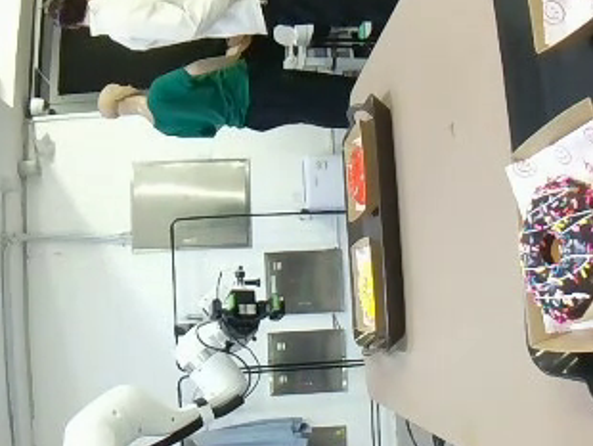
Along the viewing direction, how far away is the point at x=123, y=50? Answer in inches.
186.3 in
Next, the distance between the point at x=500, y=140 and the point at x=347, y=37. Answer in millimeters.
2806 mm
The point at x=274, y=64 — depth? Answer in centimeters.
322.2 cm
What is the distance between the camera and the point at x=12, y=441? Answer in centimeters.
371.8 cm
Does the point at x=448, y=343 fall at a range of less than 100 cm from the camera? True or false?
True
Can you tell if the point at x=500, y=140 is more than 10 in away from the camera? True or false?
True
